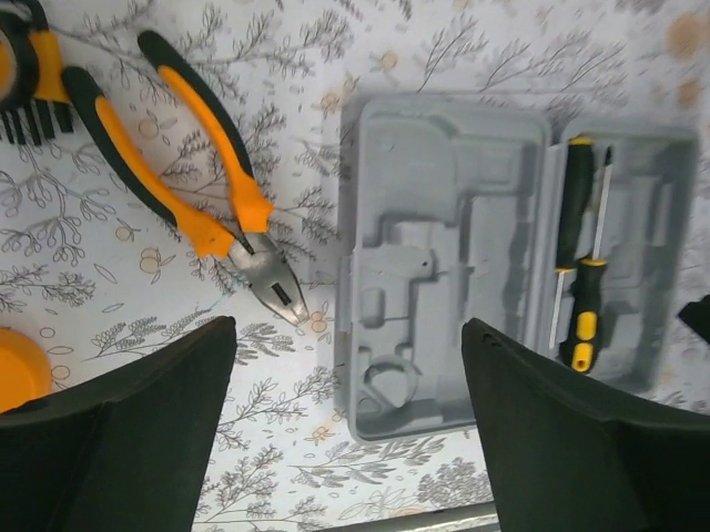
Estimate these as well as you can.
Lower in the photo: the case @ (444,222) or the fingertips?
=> the fingertips
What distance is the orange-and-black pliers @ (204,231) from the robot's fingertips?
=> approximately 0.103 m
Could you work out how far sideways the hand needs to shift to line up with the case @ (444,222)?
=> right 0.057 m
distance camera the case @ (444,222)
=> approximately 0.265 m
